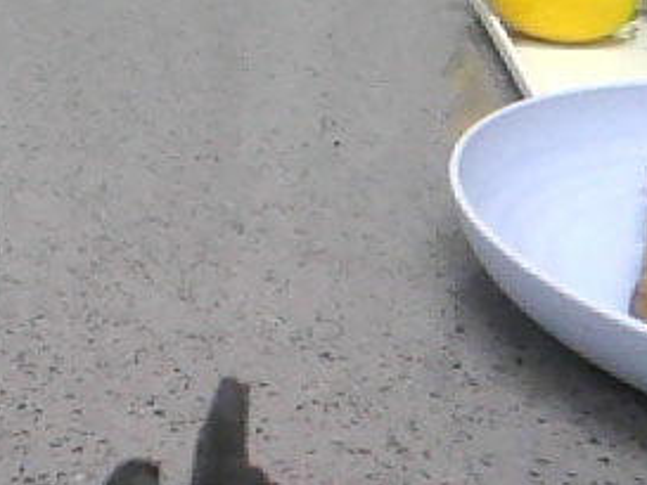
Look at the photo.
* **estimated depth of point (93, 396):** 27.2 cm
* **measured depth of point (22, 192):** 38.3 cm
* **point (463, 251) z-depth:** 36.4 cm
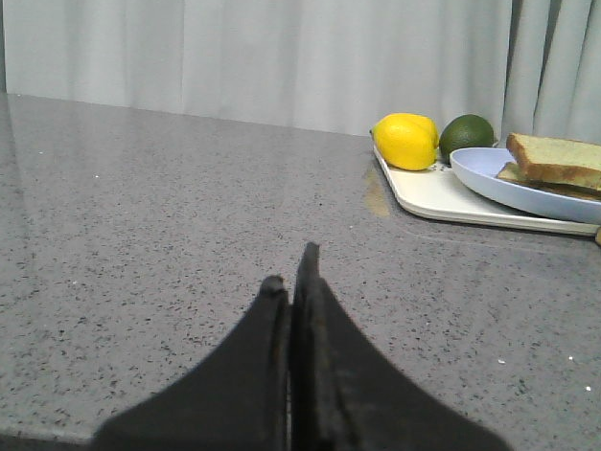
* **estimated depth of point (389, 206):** 47.4 cm
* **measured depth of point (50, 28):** 72.5 cm
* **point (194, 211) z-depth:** 41.2 cm
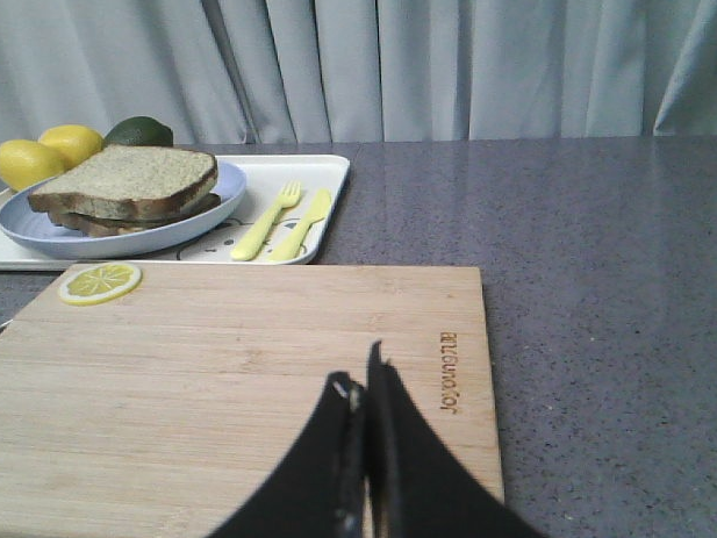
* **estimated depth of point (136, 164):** 53.6 cm
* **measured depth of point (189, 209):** 51.0 cm
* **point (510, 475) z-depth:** 28.9 cm
